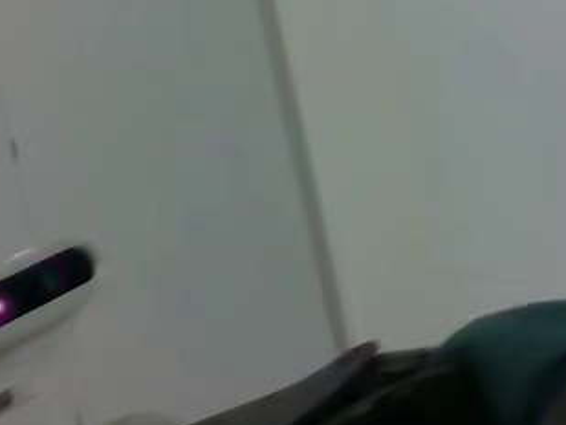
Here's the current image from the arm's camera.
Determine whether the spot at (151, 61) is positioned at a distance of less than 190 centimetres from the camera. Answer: Yes
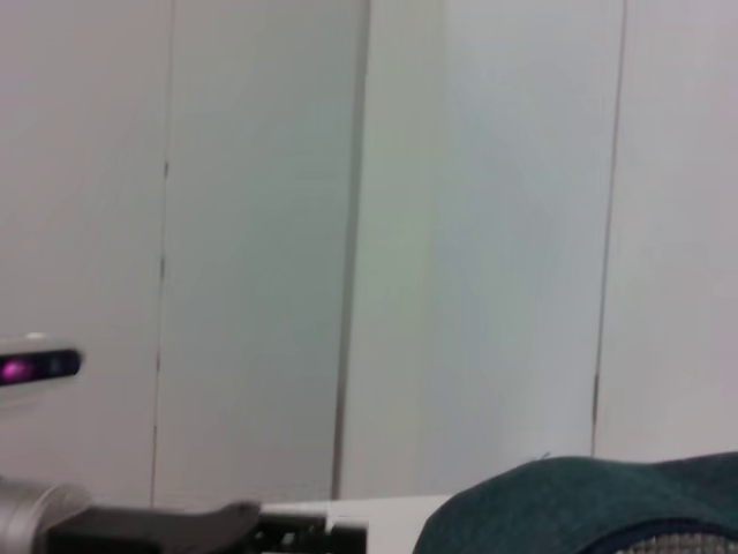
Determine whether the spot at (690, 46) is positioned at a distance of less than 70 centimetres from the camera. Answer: Yes
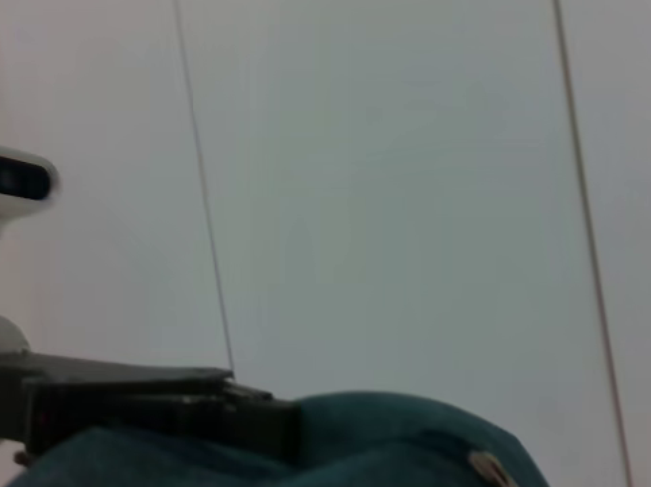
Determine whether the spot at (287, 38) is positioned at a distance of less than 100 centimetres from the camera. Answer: Yes
